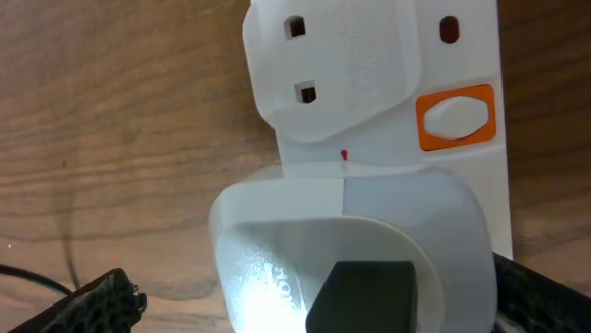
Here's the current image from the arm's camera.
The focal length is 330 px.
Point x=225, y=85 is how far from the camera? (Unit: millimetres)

Roughly 136 millimetres

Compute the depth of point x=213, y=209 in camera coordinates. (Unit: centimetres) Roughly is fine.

Roughly 9 centimetres

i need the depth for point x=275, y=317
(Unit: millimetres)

Roughly 87 millimetres

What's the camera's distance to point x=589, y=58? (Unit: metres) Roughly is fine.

Roughly 0.10 metres

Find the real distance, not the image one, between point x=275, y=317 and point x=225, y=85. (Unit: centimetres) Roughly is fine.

Roughly 9 centimetres

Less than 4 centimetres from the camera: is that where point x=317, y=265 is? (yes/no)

No

